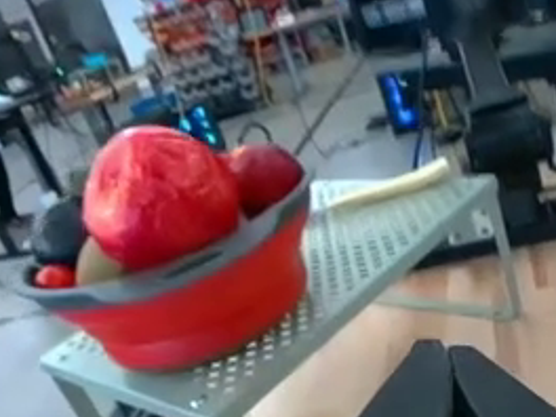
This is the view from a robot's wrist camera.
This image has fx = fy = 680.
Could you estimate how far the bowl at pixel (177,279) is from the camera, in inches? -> 14.0in
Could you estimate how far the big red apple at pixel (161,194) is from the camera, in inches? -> 13.7in
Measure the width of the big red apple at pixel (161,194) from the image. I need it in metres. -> 0.083m
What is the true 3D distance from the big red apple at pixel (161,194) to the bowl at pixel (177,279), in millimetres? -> 44mm
